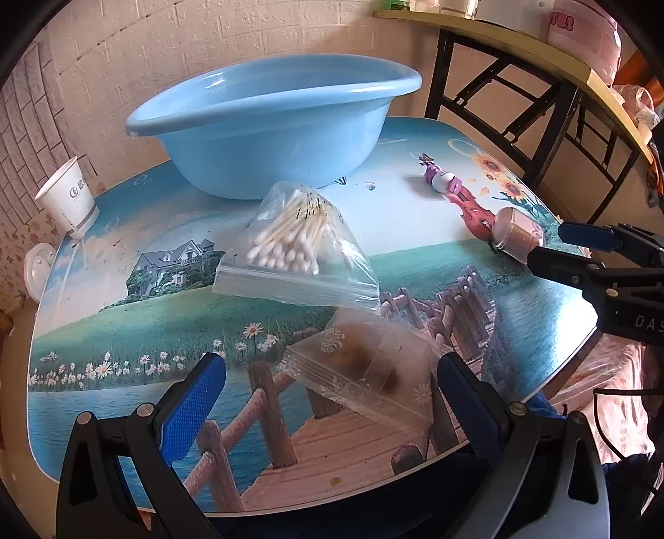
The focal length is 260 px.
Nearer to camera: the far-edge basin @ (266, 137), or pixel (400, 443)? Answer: pixel (400, 443)
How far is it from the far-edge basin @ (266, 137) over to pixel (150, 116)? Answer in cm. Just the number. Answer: 14
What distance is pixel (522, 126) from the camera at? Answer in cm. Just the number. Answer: 35
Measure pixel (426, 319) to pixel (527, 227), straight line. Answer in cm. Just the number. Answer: 11
